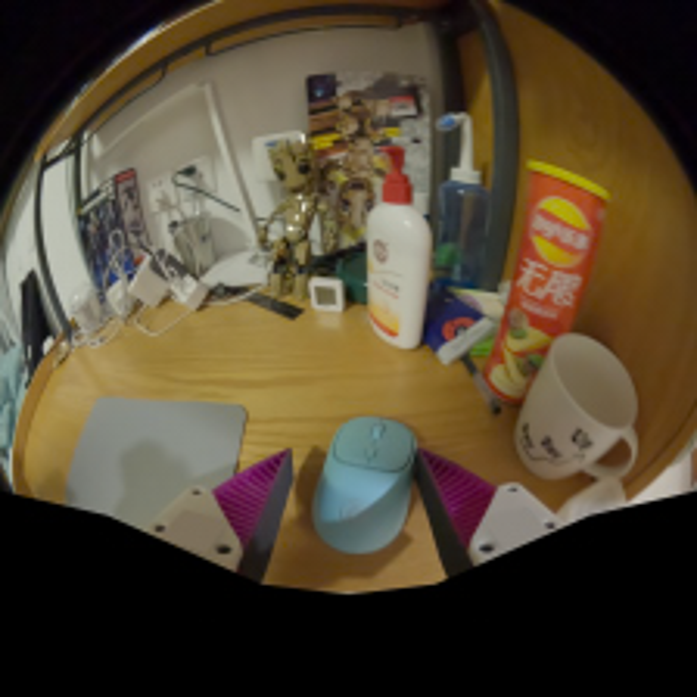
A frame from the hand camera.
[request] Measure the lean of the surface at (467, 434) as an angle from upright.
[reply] 90 degrees
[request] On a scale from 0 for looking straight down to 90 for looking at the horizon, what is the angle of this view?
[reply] 48 degrees
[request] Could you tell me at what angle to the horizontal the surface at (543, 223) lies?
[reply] 89 degrees
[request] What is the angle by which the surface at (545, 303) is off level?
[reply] 90 degrees
